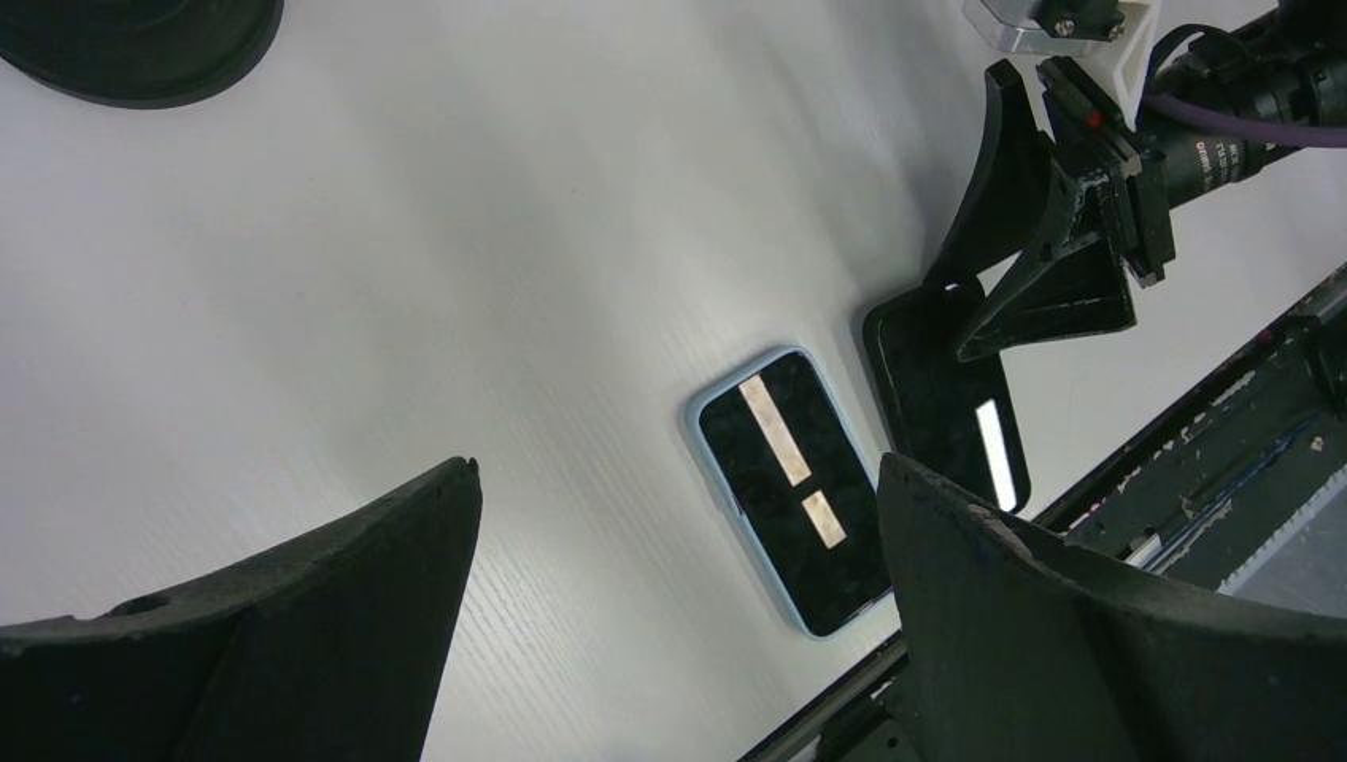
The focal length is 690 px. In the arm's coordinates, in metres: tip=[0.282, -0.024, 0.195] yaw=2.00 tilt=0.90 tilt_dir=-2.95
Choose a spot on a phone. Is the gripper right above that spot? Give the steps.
Phone: pixel (793, 477)
Going straight down, the gripper lands at: (569, 416)
Gap right in the image ≈ 0.113 m
Gap up in the image ≈ -0.033 m
Image right, in the arm's axes = (cos(yaw), sin(yaw)) = (cos(2.00), sin(2.00)) = (-0.416, 0.909)
Image up, in the arm's axes = (-sin(yaw), cos(yaw)) = (-0.909, -0.416)
Move = gap right × image right + gap up × image up = 0.113 × (-0.416, 0.909) + (-0.033) × (-0.909, -0.416) = (-0.017, 0.116) m
New position = tip + move = (0.282, -0.024) + (-0.017, 0.116) = (0.265, 0.092) m
Distance to move = √((-0.017)² + 0.116²) = 0.117 m
Lined up (within 0.02 m)? 0.117 ≥ 0.02, so no
